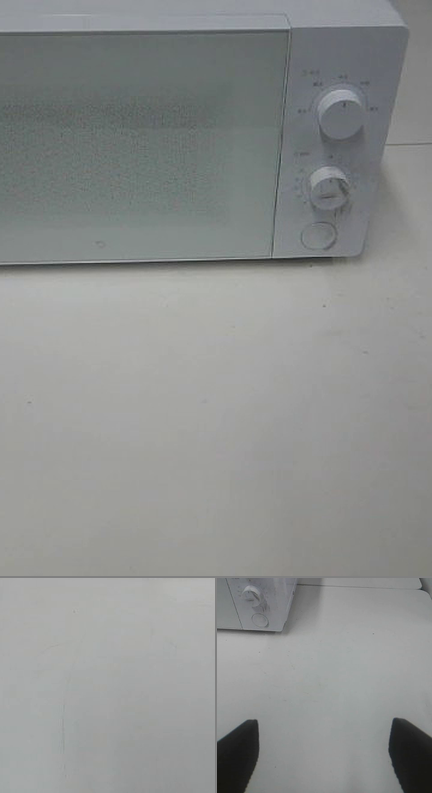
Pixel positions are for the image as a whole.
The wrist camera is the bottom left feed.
The spot at [69, 656] appears at a camera distance of 0.46 meters.
The spot at [73, 786] appears at a camera distance of 0.38 meters.
The spot at [64, 641] appears at a camera distance of 0.47 meters.
